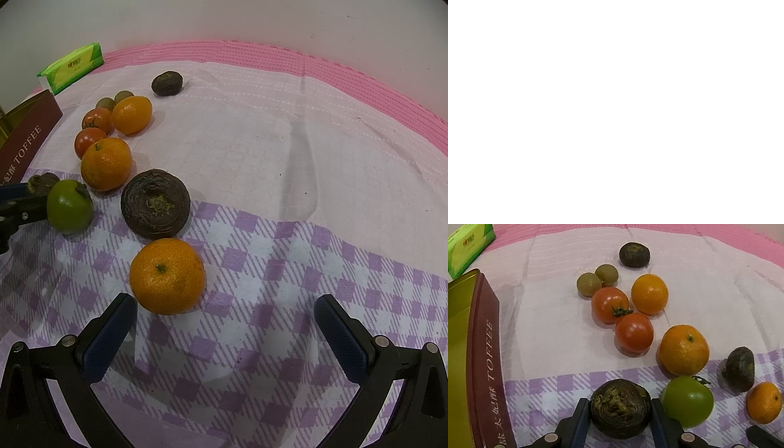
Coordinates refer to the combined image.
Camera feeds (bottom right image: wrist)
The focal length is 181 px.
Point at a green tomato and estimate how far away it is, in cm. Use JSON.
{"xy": [689, 401], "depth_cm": 10.6}
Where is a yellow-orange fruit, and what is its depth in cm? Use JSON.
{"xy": [650, 294], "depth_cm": 14.7}
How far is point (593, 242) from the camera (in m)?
0.219
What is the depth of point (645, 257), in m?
0.187
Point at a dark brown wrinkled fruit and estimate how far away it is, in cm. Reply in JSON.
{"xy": [621, 417], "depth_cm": 10.1}
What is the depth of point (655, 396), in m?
0.137
